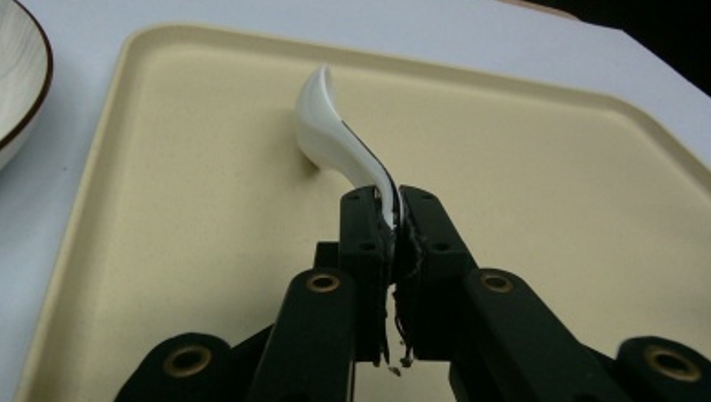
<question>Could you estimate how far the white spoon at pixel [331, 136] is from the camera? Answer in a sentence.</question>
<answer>The white spoon at pixel [331, 136] is at a depth of 0.143 meters.</answer>
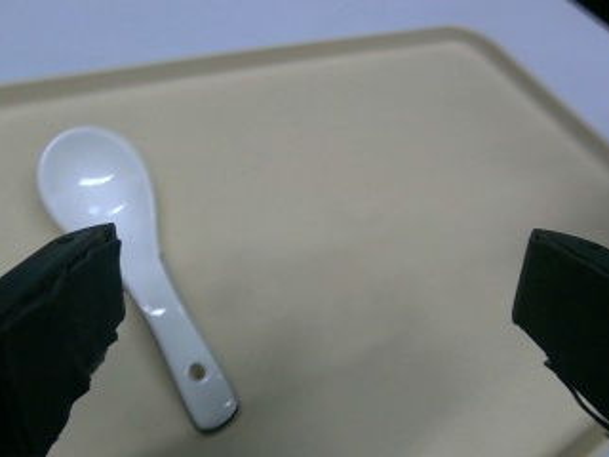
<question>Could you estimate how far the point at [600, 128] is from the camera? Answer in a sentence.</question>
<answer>The point at [600, 128] is at a depth of 0.328 meters.</answer>
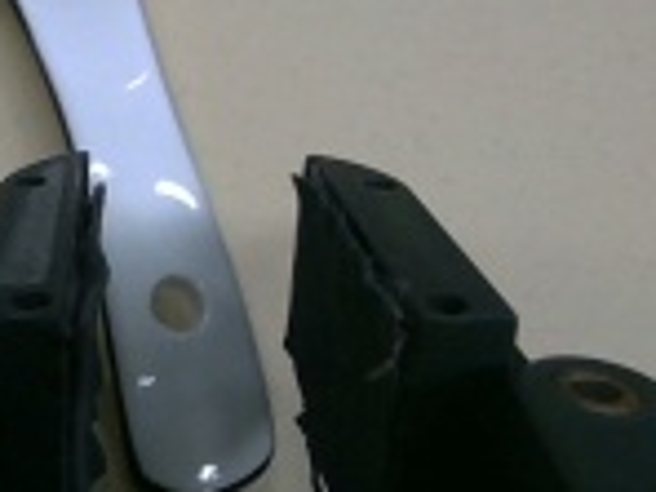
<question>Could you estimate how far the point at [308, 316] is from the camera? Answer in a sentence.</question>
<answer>The point at [308, 316] is at a depth of 0.098 meters.</answer>
